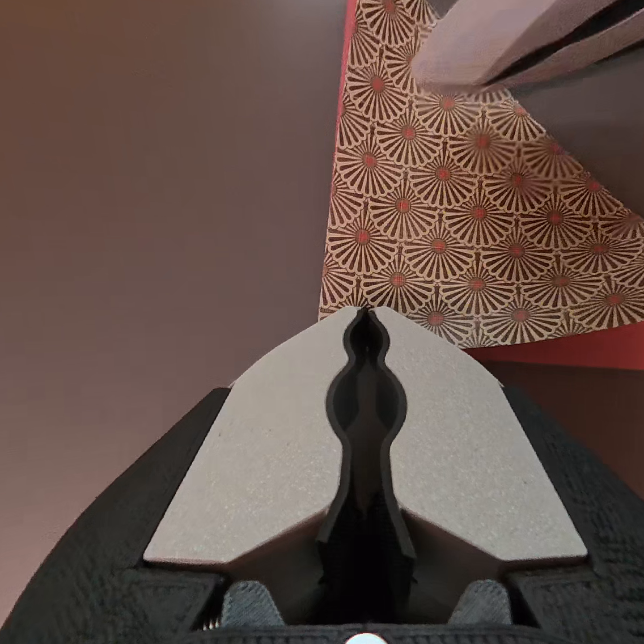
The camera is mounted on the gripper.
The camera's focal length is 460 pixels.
The spot at pixel (515, 53) lies at roughly 123 mm from the camera.
The spot at pixel (187, 267) lies at roughly 155 mm from the camera.
The spot at pixel (474, 460) lies at roughly 75 mm from the camera.
